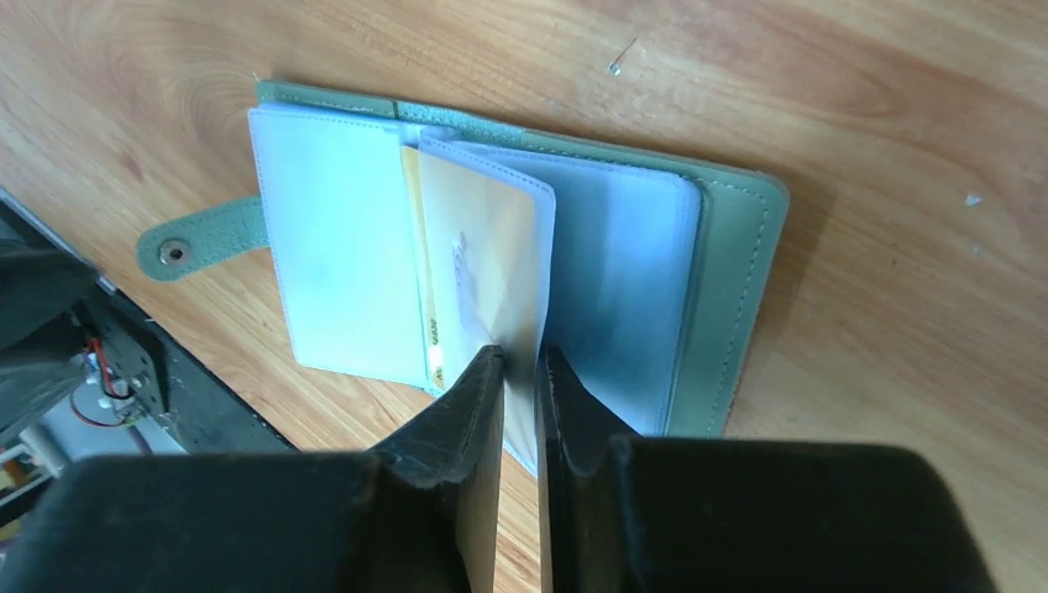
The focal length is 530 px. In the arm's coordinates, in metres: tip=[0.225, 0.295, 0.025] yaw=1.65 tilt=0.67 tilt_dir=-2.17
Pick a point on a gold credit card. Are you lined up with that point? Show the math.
Gold credit card: pixel (476, 266)
Where the gripper would land if lowered vertically: (524, 334)
Offset right in the image ≈ -0.006 m
Offset up in the image ≈ 0.027 m
Image right, in the arm's axes = (cos(yaw), sin(yaw)) = (cos(1.65), sin(1.65)) = (-0.079, 0.997)
Image up, in the arm's axes = (-sin(yaw), cos(yaw)) = (-0.997, -0.079)
Move = offset right · image right + offset up · image up = -0.006 · (-0.079, 0.997) + 0.027 · (-0.997, -0.079) = (-0.026, -0.008) m
Goal = tip + move = (0.225, 0.295) + (-0.026, -0.008) = (0.199, 0.287) m
Length of the move = √((-0.026)² + (-0.008)²) = 0.027 m
Lined up (within 0.02 m)? 0.027 ≥ 0.02, so no
